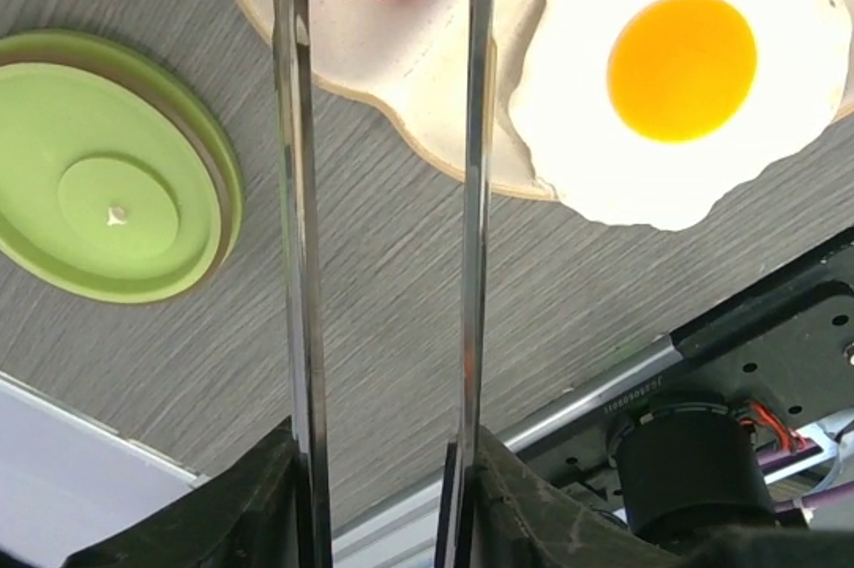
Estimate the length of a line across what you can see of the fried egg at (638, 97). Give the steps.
True size ≈ 9.2 cm
Endpoints: (510, 97), (842, 97)
Apparent size = 842 − 510 = 332 px
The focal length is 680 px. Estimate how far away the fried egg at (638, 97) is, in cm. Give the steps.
Distance from the camera = focal length × true size / apparent size = 680 × 9.2 / 332 = 18.8 cm
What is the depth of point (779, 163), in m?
0.245
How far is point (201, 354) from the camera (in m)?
0.339
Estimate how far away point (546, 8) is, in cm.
19.2
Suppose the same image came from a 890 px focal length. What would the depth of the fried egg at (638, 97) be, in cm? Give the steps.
Distance from the camera = focal length × true size / apparent size = 890 × 9.2 / 332 = 24.7 cm
